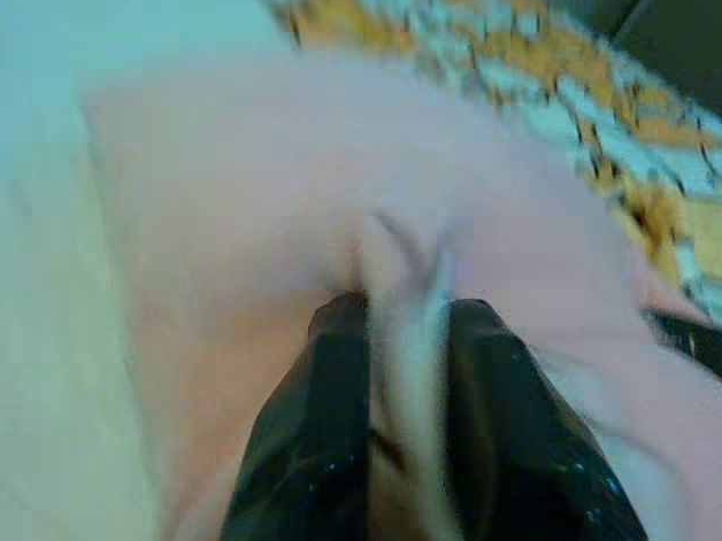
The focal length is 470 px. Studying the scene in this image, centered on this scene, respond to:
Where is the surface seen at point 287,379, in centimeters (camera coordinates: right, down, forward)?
(-1.1, 1.6, 7.0)

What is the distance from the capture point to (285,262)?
0.098 metres

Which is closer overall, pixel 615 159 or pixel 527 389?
pixel 527 389

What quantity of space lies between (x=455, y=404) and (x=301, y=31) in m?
0.556

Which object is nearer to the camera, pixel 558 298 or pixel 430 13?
pixel 558 298

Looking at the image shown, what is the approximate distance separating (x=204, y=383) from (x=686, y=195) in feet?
1.996

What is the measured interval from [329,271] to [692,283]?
0.374m

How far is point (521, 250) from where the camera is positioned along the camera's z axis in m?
0.125

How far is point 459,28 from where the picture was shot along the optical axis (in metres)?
0.704

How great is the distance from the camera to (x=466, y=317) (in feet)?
0.254

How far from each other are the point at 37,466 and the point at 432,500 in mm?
183

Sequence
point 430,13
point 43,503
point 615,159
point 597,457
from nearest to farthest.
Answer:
point 597,457, point 43,503, point 615,159, point 430,13

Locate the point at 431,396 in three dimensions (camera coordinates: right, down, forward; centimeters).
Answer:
(1.1, 2.0, 7.3)

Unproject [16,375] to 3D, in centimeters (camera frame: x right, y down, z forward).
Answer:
(-14.5, 4.4, 19.9)

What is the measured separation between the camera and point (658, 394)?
0.341 ft

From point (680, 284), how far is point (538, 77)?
41.4cm

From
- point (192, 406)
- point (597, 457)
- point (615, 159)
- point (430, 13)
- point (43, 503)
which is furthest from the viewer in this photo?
point (430, 13)

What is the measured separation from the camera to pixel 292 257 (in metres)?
0.097

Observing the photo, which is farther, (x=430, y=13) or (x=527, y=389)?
(x=430, y=13)

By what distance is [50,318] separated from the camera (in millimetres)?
208

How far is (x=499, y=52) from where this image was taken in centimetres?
68.3

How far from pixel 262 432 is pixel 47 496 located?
165 mm

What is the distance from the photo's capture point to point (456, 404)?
0.069m
